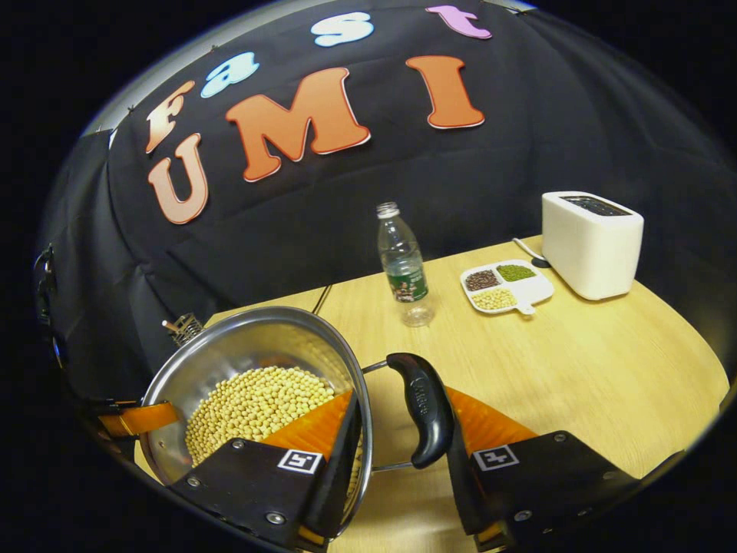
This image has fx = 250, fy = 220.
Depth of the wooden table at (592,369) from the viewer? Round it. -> Depth: 8 inches.
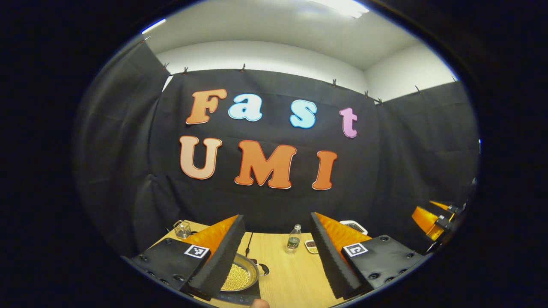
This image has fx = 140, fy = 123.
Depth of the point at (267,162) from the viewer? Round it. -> Depth: 33 inches.
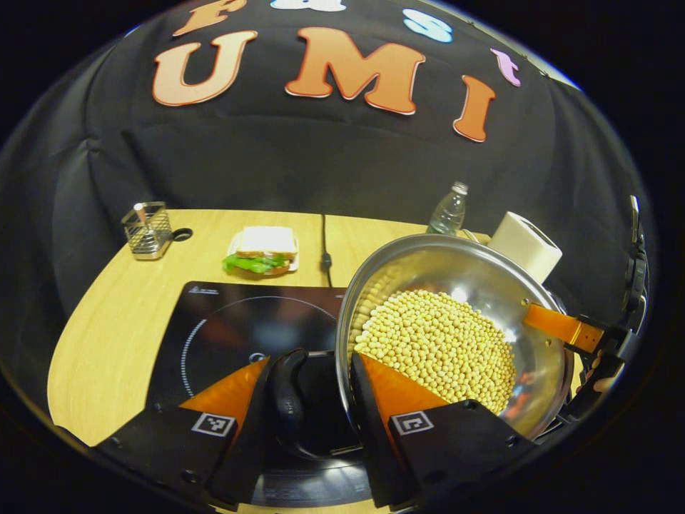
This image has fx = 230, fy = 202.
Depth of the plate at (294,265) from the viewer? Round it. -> Depth: 15 inches.
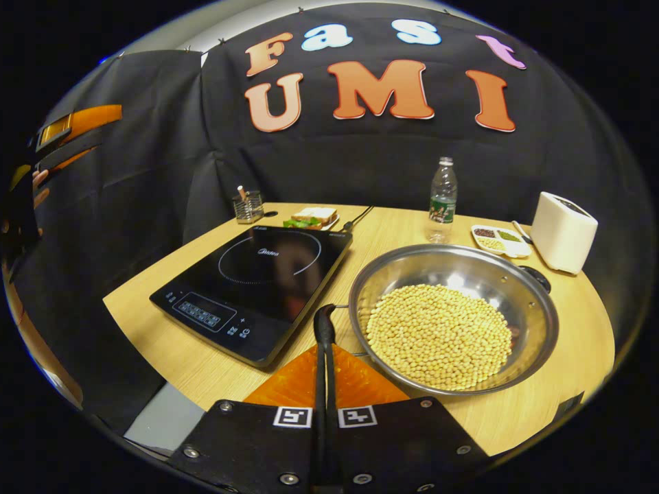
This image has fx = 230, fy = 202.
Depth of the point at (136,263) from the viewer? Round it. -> Depth: 25 inches.
